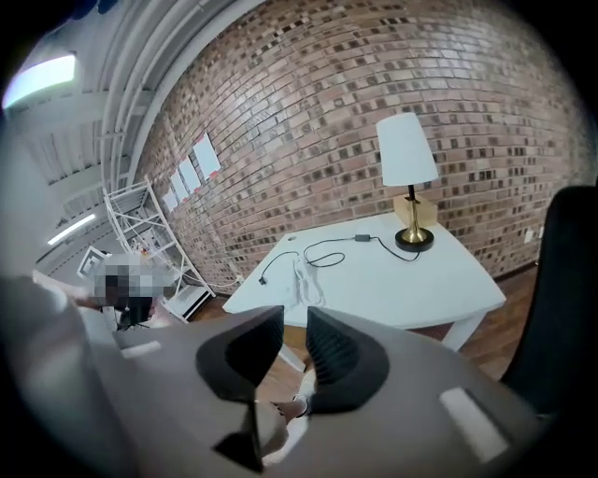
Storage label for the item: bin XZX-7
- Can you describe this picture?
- A dark two-fingered gripper is in front of a white table with a lamp and some cords on it, next to a brick wall.
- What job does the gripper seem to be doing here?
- It seems to be getting ready to handle the lamp or the cords on the table, though it isn't holding anything yet.
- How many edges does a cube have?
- Twelve edges
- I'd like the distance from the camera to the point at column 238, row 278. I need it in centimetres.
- About 141.4 centimetres.
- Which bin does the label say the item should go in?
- The item should go in bin XZX-7.
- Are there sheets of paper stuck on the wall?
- Yes, a few white sheets of paper are on the wall.
